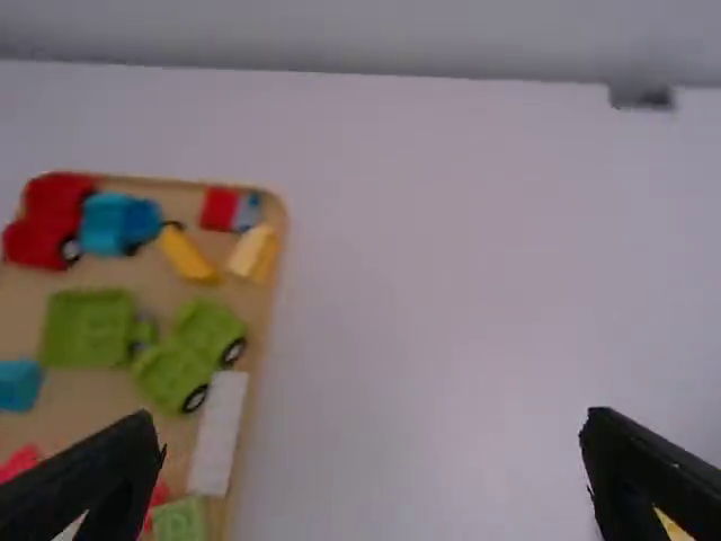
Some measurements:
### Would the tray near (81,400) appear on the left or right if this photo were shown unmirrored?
left

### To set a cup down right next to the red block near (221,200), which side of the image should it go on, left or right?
left

